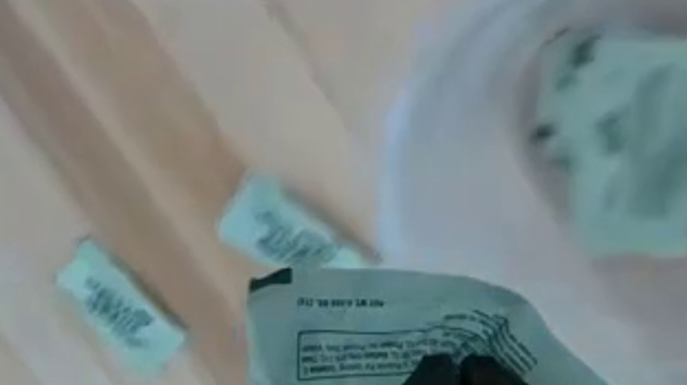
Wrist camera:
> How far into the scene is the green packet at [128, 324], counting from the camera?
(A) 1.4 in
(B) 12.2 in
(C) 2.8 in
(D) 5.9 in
(B) 12.2 in
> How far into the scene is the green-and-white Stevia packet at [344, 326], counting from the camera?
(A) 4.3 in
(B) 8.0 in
(A) 4.3 in
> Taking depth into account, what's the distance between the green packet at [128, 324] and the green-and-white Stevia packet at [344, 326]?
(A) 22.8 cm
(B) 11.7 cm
(A) 22.8 cm
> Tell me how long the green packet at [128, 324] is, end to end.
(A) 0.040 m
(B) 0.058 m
(B) 0.058 m
